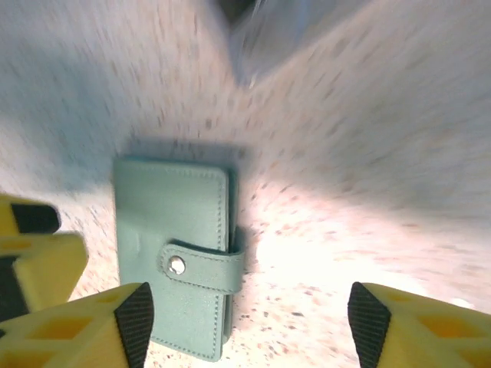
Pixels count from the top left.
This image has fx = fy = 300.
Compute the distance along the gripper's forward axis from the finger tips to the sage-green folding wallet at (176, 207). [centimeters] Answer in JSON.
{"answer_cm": 7.1}

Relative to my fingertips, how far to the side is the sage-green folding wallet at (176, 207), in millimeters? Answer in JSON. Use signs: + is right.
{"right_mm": -39}

